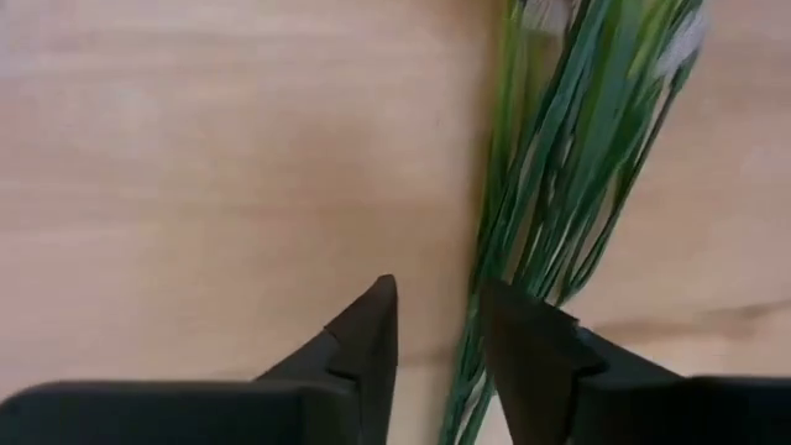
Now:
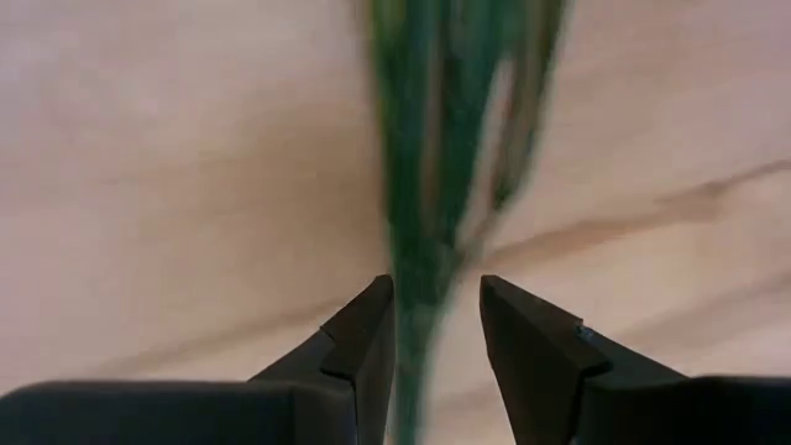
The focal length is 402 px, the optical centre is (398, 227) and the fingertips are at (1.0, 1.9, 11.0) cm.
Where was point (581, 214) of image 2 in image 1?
[630, 316]
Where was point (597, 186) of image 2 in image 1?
[648, 293]
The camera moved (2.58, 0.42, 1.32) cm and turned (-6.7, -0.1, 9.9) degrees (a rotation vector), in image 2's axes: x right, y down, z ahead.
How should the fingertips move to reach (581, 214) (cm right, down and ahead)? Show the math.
Same point in image 1: (630, 316)
Lens distortion: small
With the camera's turn undone = (630, 316) rotated by (6.7, 0.1, -9.9) degrees = (636, 228)
Parallax in x = 636 - 581 = 55 px
Pixels from centre = 636 - 398 = 238 px
Depth = (focal length × move right - pixels from centre × move ahead) / parallax = (402 × 2.58 - 238 × 1.32) / 55 = (1037.16 - 314.16) / 55 = 723 / 55 = 13.1 cm
Right of the camera = (x - centre x) × depth / focal length = (581 - 398) × 13.1 / 402 = 6.0 cm
Down from the camera = (y - centre y) × depth / focal length = (214 - 227) × 13.1 / 402 = -0.4 cm
From the fingertips = (right, down, depth) - fingertips = (6.0, -0.4, 13.1) - (1.0, 1.9, 11.0) = (5.0, -2.3, 2.1) cm
Between the fingers? no
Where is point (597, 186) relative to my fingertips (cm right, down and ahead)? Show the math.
Same point in image 1: (648, 293)
Lens distortion: small
With the camera's turn undone = (648, 293) rotated by (6.7, 0.1, -9.9) degrees = (651, 202)
Parallax in x = 651 - 597 = 54 px
Pixels from centre = 651 - 398 = 253 px
Depth = (focal length × move right - pixels from centre × move ahead) / parallax = (402 × 2.58 - 253 × 1.32) / 54 = (1037.16 - 333.96) / 54 = 703.2 / 54 = 13.0 cm
Right of the camera = (x - centre x) × depth / focal length = (597 - 398) × 13.0 / 402 = 6.4 cm
Down from the camera = (y - centre y) × depth / focal length = (186 - 227) × 13.0 / 402 = -1.3 cm
From the fingertips = (right, down, depth) - fingertips = (6.4, -1.3, 13.0) - (1.0, 1.9, 11.0) = (5.4, -3.2, 2.0) cm
Between the fingers? no
